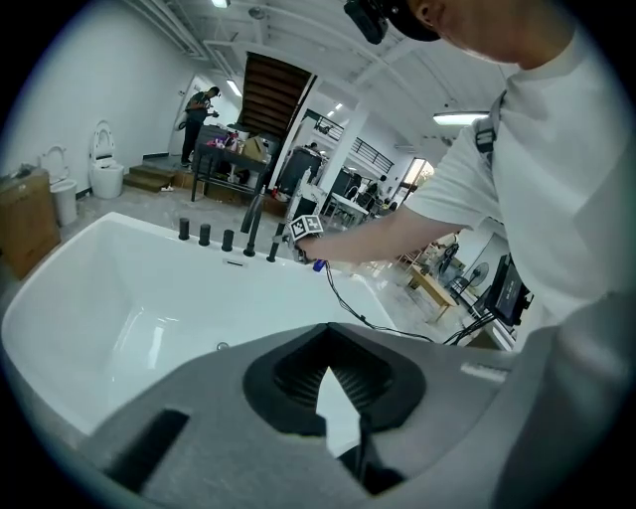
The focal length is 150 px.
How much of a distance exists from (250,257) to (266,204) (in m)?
2.27

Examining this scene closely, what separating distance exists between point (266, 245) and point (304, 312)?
4.864ft

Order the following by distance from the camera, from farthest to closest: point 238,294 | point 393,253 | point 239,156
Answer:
point 239,156, point 238,294, point 393,253

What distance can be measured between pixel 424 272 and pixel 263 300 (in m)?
2.68

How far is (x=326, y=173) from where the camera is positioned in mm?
2574

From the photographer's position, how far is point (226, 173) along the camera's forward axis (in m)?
2.14

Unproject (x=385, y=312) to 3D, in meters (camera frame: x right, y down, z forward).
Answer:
(0.334, 0.332, 0.739)

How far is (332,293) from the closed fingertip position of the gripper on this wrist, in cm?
61.1

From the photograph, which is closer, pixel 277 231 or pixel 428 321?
pixel 277 231

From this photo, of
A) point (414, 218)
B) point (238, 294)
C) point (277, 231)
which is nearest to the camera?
point (414, 218)

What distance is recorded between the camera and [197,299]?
386 mm

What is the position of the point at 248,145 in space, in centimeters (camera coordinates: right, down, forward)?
(-120.2, -171.7, 201.3)

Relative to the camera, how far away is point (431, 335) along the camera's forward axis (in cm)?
172.8

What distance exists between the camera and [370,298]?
79.4 centimetres

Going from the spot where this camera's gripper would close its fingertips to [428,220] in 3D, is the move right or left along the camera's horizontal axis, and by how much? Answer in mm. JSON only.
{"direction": "right", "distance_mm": 214}

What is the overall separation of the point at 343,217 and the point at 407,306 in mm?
2663

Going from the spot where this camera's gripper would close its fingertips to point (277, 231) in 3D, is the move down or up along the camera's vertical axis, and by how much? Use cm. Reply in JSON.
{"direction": "up", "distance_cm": 13.7}

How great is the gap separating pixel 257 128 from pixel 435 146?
4526mm

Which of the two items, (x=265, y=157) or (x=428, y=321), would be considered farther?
(x=265, y=157)

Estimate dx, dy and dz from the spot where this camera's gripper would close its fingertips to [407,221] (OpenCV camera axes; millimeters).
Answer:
(179, -118, 192)

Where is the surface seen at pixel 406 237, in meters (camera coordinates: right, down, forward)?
(0.189, -0.031, 0.311)

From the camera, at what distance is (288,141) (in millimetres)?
2351

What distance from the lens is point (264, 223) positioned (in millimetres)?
2323

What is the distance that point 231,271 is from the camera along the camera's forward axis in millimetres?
533

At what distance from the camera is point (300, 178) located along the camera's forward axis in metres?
2.69

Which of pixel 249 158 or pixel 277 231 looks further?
pixel 249 158

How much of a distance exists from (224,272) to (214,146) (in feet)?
7.51
